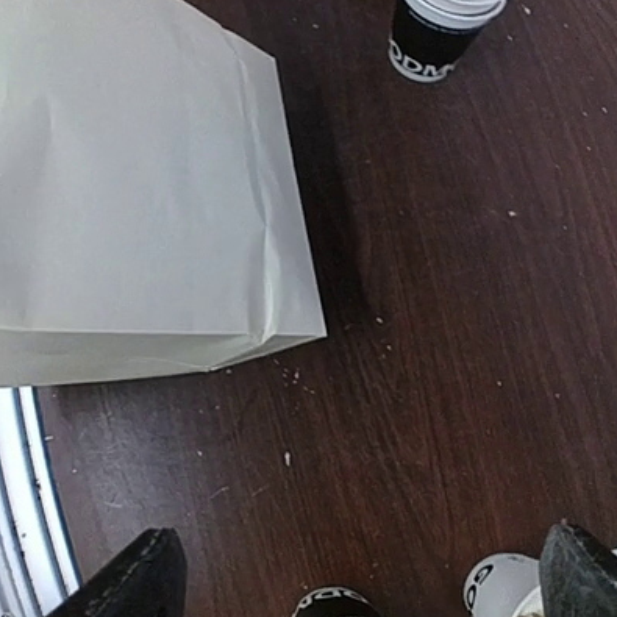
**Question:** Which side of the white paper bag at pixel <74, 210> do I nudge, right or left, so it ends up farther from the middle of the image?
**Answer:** right

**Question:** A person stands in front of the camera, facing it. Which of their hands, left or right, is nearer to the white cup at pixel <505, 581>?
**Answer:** left

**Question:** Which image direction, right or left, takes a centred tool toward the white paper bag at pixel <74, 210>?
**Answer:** left

